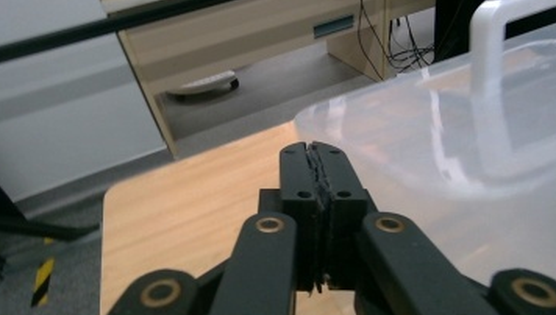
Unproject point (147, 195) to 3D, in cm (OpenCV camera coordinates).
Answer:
(-18.9, 5.5, 48.9)

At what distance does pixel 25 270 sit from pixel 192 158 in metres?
1.068

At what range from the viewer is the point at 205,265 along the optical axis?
1.249 feet

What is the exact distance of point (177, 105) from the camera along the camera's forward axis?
77.70 inches

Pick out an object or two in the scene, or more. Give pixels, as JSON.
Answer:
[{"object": "box", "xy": [489, 158]}]

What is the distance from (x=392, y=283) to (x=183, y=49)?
143.2cm

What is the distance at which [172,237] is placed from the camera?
0.420 metres

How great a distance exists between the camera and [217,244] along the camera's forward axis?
403mm

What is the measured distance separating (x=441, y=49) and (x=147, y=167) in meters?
1.417

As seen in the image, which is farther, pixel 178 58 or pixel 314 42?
pixel 314 42

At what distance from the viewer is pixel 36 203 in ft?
4.647

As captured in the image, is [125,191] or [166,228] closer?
[166,228]

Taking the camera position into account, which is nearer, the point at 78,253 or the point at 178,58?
the point at 78,253

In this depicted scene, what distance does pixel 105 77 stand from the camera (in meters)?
1.267

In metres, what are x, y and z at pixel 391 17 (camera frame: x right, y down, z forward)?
(0.557, -0.690, 1.658)

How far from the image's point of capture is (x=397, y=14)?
166.5cm

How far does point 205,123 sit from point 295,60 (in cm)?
80.6

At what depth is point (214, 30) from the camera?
53.79 inches
